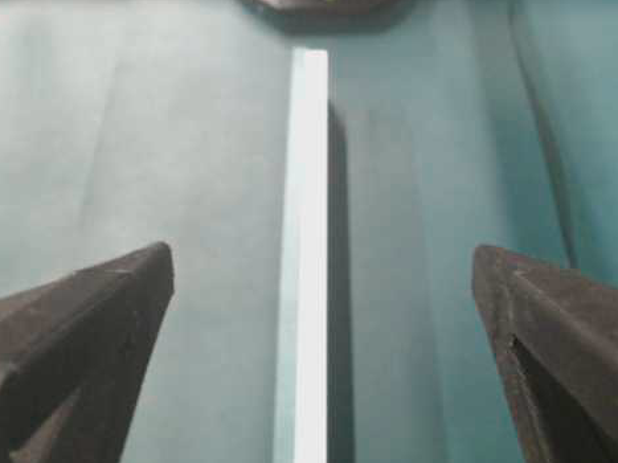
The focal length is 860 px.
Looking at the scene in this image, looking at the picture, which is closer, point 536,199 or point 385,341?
point 385,341

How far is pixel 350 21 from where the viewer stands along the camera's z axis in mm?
754

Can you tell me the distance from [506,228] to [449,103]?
136 mm

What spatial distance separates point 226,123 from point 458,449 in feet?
1.03

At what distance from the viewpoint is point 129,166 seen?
0.63 meters

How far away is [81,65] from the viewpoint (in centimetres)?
71.9

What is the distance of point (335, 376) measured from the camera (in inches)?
19.96

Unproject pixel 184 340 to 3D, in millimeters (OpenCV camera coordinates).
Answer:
(-76, 67, 529)

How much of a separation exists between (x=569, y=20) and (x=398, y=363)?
0.39m

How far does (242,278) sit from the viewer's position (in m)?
0.56

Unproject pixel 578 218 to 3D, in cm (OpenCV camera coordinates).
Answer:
(18.5, -0.9, 58.8)

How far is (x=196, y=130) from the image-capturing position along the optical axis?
659 millimetres

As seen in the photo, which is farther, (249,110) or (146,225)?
(249,110)

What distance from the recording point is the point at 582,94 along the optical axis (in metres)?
0.68

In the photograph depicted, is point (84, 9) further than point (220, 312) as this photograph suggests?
Yes

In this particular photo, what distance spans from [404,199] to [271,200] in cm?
9.3

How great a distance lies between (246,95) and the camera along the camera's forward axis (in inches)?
27.02
